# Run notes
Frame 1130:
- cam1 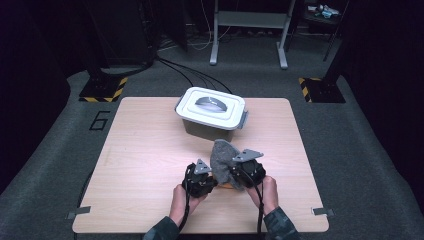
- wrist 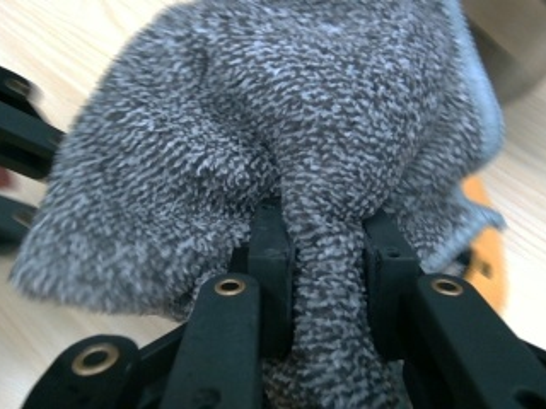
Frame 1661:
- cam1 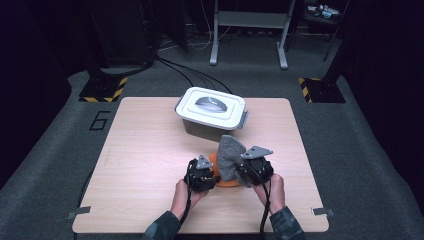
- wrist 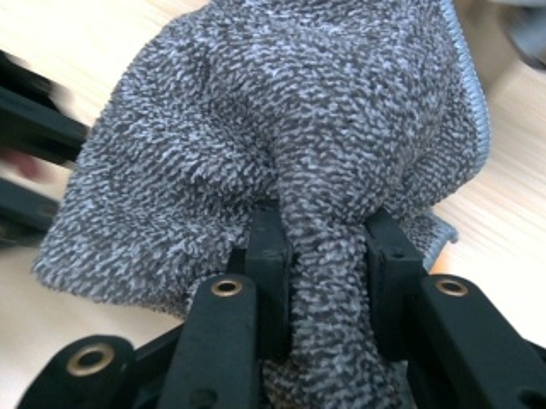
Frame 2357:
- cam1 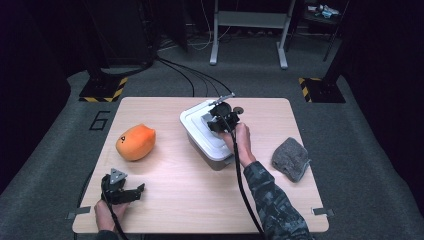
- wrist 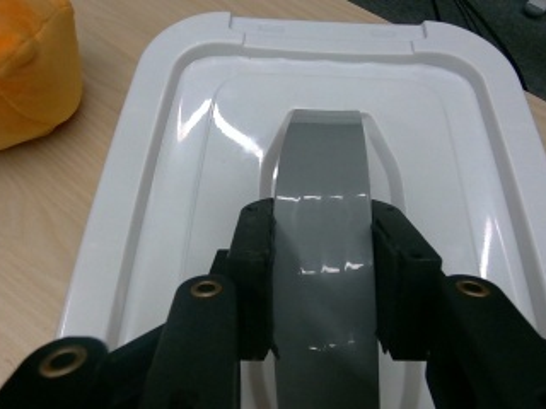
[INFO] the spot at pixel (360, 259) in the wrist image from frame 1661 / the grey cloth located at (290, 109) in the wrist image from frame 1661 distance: 4 cm.
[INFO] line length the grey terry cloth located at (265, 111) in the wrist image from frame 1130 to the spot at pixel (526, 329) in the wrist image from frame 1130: 20 cm.
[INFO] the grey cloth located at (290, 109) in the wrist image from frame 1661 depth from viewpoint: 8 cm.
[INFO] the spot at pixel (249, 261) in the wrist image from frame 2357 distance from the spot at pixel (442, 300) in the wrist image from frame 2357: 4 cm.
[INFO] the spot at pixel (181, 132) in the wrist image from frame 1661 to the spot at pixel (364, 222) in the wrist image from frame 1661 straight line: 5 cm.
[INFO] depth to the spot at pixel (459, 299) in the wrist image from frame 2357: 7 cm.
